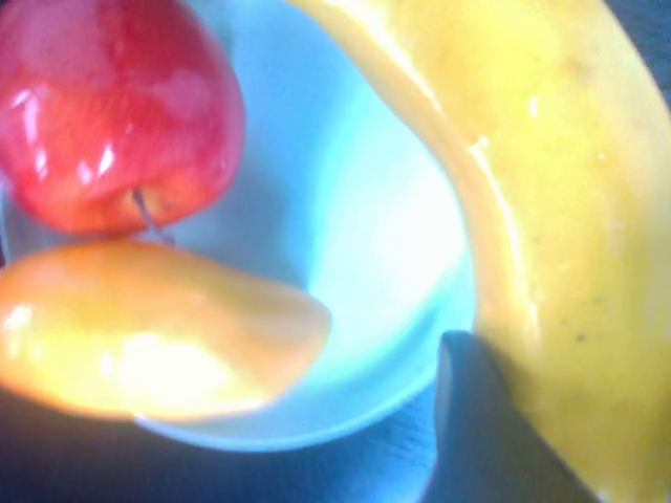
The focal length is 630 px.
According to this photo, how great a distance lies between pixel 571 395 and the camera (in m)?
0.089

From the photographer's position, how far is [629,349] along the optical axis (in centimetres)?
8.8

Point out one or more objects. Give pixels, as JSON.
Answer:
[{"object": "banana", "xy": [544, 189]}]

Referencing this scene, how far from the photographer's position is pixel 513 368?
0.312 ft

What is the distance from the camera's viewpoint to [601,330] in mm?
88

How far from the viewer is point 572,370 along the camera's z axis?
9.1 centimetres
